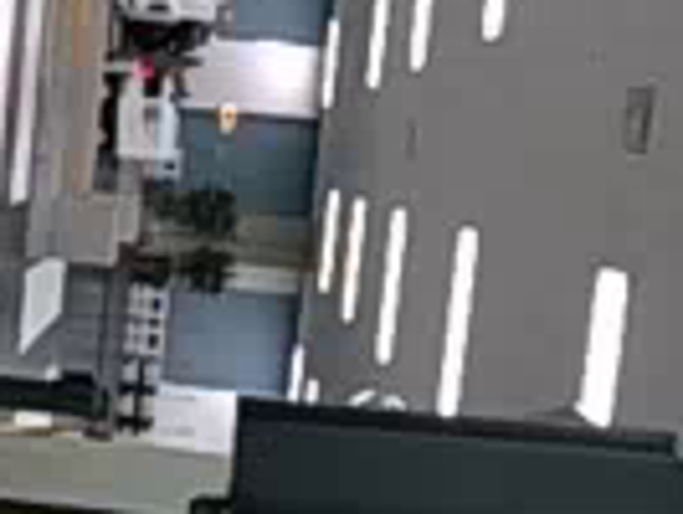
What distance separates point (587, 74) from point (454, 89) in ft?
8.519

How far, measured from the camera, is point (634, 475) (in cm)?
186.2

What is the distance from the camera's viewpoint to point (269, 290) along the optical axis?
11.084 meters

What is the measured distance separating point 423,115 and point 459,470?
6.804 metres

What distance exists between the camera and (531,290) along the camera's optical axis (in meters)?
5.599

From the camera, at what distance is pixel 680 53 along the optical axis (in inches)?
167.88

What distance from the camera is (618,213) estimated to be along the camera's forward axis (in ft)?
15.349

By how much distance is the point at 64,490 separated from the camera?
8.659ft

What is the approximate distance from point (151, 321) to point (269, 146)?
2093mm

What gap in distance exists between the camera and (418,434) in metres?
1.827

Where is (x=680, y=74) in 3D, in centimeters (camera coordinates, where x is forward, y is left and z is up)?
(424.6, -118.0, 65.8)

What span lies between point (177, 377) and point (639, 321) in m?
7.407

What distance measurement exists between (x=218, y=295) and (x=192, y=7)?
9.635 feet

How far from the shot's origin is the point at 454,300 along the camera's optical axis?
6.970 metres

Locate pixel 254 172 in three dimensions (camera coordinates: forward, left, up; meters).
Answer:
(10.971, 0.896, 0.837)

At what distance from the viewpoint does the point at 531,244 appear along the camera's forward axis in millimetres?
5688

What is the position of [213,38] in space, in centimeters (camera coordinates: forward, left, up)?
(1052.9, 124.9, 208.6)
